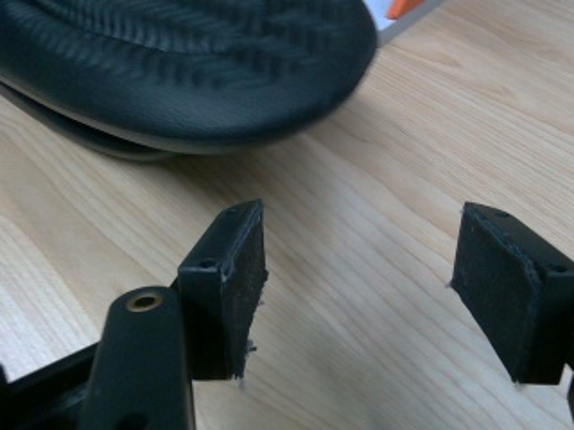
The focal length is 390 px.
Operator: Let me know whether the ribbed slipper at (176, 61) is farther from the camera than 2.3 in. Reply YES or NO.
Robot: YES
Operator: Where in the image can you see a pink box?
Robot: This image doesn't seem to have a pink box in it.
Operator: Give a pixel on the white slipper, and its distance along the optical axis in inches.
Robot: I can't find the white slipper in this picture.
